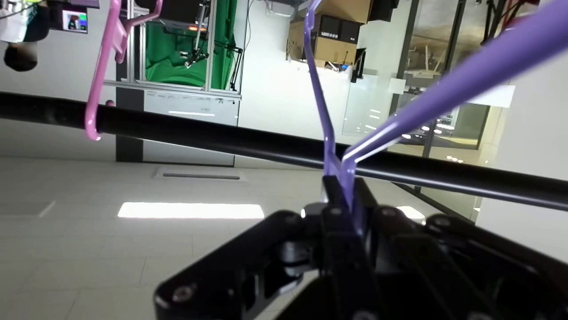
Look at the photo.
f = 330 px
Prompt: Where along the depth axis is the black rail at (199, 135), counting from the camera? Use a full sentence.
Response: In camera coordinates, the black rail at (199, 135) has a depth of 0.24 m.

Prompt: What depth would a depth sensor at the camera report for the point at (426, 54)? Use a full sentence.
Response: The distance between the lens and the point at (426, 54) is 4.36 m.

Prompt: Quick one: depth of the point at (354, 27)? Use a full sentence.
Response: The point at (354, 27) has a depth from the camera of 3.69 m.

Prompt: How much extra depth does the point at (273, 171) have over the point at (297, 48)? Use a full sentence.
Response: Measured from the camera, the point at (273, 171) sits behind the point at (297, 48) by 0.66 m.

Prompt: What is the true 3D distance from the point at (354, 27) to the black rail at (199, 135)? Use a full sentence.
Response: Measured in 3D, the distance from the point at (354, 27) to the black rail at (199, 135) is 3.86 m.

